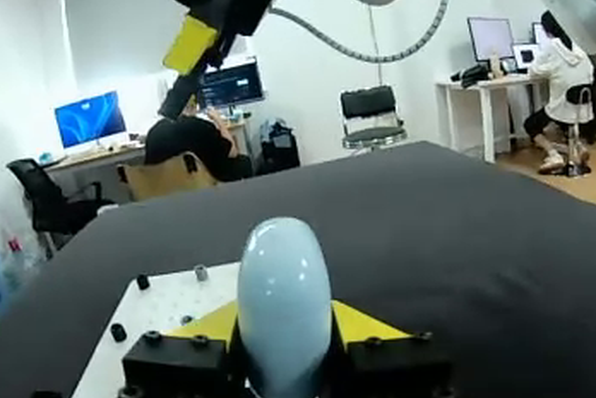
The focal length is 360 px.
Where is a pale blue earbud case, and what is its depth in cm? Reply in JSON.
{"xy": [285, 273], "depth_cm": 9.1}
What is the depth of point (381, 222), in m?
0.385
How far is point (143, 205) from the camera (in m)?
0.639
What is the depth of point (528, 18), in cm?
258.1
